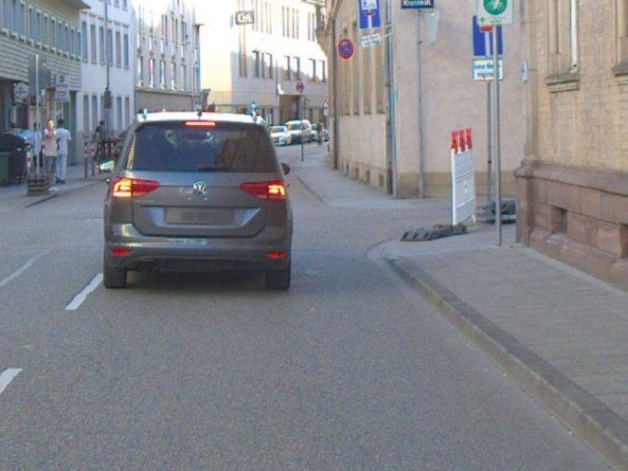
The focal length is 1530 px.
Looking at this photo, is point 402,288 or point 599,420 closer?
point 599,420

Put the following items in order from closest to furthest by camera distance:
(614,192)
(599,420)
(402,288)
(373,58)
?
(599,420) → (614,192) → (402,288) → (373,58)

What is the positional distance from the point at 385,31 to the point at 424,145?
2229 millimetres

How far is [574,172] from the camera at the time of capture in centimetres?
1549

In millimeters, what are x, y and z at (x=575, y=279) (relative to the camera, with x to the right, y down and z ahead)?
(2325, 363, 13833)

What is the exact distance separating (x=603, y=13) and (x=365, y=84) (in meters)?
22.6

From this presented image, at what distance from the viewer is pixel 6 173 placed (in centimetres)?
4352

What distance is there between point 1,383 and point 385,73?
23450mm

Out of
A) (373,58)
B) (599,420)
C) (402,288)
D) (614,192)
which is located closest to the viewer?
(599,420)

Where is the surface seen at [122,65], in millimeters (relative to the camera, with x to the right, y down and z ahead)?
(-9681, -8169, 76700)

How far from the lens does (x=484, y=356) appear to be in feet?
35.2

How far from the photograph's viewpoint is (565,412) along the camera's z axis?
28.1ft

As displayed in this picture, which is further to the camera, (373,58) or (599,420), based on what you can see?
(373,58)

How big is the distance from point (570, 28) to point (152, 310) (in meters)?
5.99

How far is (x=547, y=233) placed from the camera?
16668mm

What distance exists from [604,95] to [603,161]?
1.92 ft

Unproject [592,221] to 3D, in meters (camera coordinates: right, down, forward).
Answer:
(2.60, -0.14, 14.52)

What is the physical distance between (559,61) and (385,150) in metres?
16.6

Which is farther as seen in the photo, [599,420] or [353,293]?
[353,293]

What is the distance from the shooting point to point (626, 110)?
13.4 m

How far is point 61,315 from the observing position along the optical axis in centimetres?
1249

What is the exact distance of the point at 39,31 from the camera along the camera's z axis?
52.5 meters

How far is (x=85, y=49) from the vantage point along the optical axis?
67.9m
